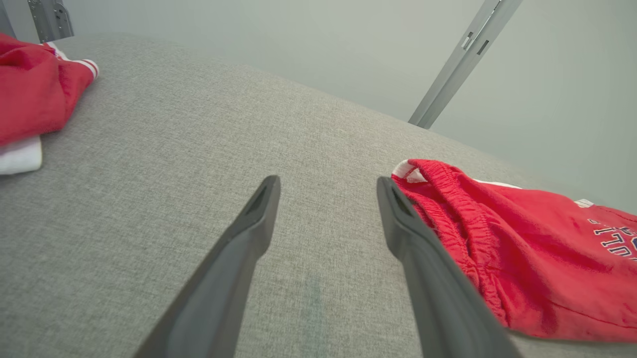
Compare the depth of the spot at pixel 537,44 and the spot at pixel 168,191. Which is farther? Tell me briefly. the spot at pixel 537,44
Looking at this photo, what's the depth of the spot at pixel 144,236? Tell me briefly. It's about 0.14 meters away.
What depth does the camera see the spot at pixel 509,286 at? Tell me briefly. About 0.16 meters.
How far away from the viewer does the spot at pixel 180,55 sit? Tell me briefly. About 0.31 meters from the camera.
